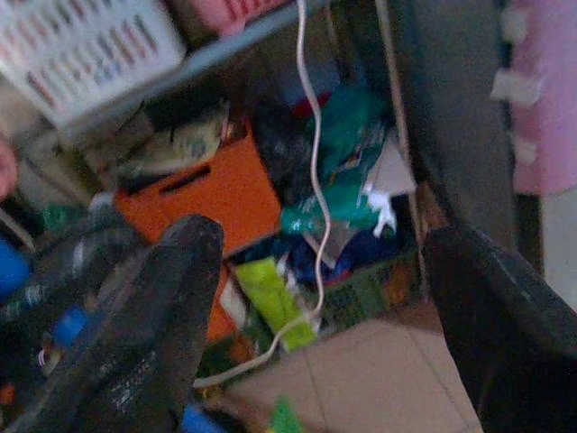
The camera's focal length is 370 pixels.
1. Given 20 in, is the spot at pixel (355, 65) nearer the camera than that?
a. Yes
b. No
b
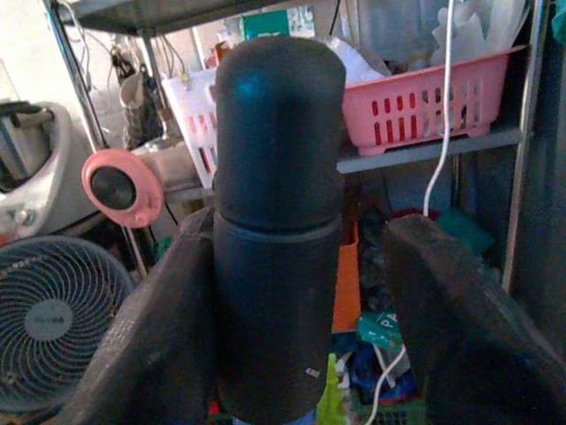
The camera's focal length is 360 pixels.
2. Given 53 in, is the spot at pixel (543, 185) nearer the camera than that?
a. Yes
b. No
a
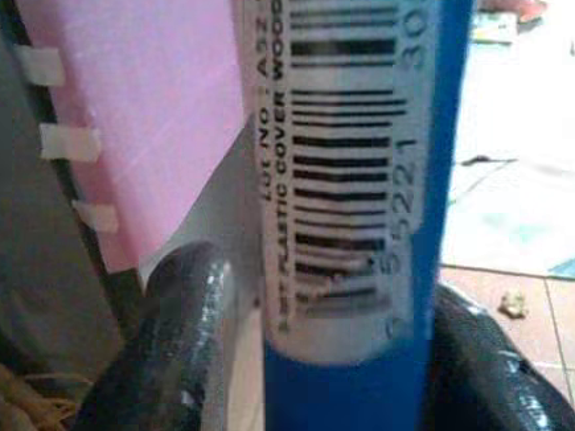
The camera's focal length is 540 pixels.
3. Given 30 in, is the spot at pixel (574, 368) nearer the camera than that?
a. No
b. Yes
a
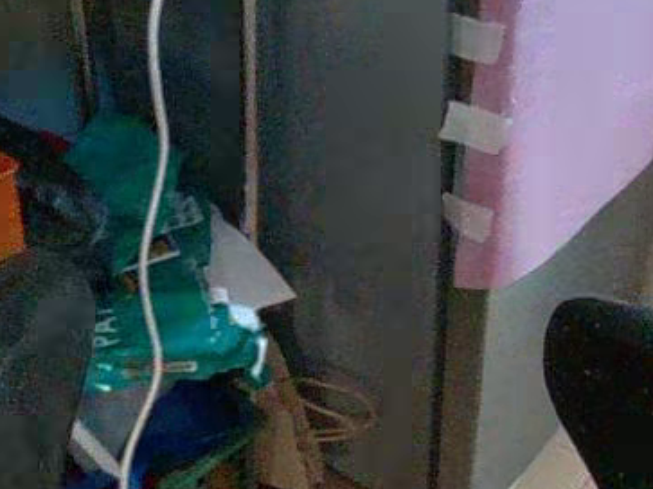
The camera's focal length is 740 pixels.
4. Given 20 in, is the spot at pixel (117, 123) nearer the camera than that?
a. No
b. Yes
a
